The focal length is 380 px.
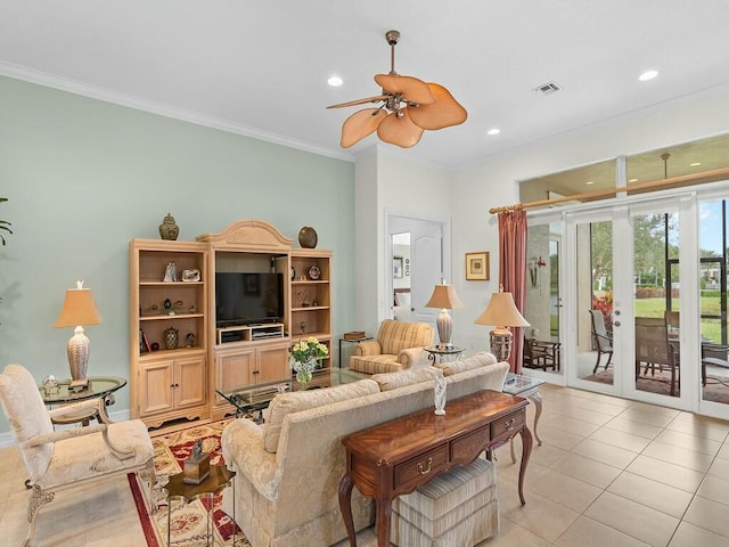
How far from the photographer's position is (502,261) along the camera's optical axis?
5.58m

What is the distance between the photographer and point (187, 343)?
4.25 metres

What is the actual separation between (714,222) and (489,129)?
2641mm

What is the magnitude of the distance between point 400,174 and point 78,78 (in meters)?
3.92

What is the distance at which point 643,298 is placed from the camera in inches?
177

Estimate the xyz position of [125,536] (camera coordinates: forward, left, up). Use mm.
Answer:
(2209, 1395, -1535)

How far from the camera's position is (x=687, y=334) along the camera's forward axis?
4148 millimetres

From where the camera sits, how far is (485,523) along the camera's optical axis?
7.04 feet

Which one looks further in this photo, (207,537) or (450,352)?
(450,352)

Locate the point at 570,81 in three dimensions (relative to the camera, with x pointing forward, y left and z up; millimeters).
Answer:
(3713, -2021, 1886)

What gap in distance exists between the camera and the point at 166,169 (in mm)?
4219

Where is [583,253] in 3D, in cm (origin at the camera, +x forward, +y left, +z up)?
(505, -293, 27)

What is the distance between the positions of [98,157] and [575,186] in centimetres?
570

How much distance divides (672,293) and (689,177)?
4.18 feet

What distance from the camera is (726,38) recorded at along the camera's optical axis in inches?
121

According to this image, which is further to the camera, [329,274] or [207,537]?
[329,274]

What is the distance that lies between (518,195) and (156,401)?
17.6 ft

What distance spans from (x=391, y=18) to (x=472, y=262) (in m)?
4.01

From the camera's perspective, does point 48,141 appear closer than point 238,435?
No

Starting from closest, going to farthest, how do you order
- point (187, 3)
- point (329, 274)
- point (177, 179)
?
point (187, 3), point (177, 179), point (329, 274)

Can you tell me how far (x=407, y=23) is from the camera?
2.86m

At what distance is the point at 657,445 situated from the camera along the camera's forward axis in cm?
337

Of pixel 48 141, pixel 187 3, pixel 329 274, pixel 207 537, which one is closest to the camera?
pixel 207 537
